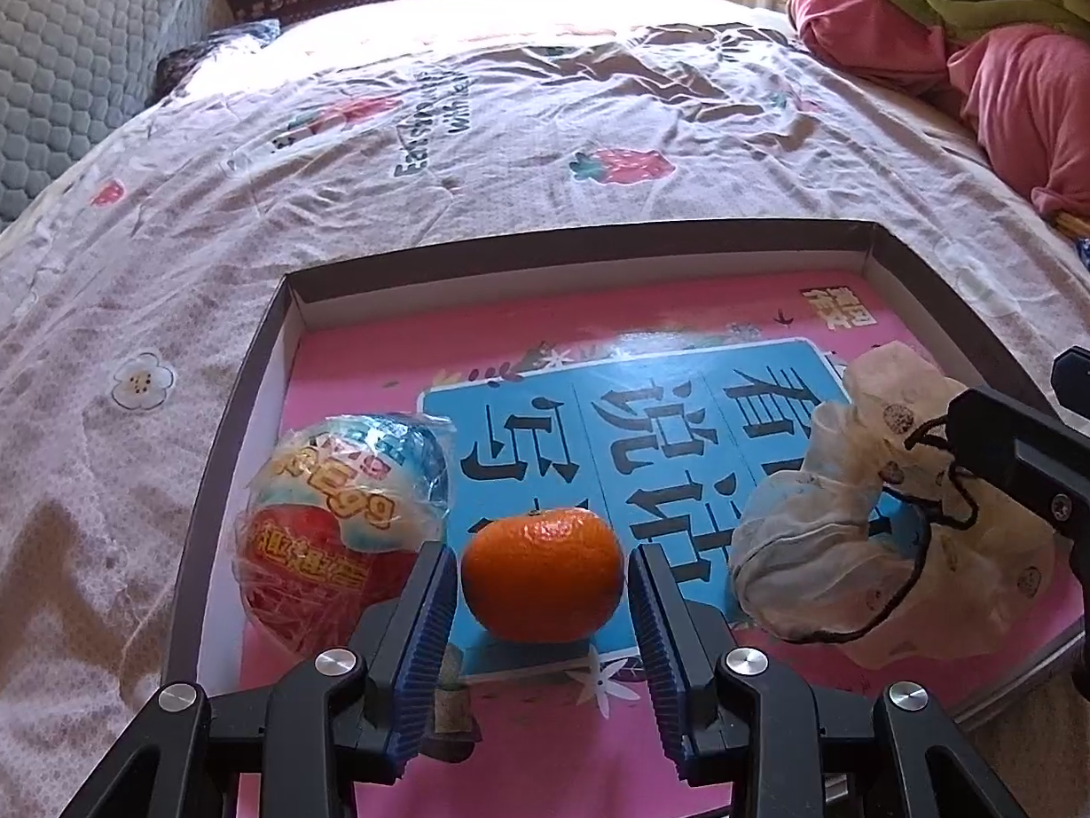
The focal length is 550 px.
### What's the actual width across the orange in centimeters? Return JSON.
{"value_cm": 3.3}

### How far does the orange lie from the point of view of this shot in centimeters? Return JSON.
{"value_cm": 10.4}

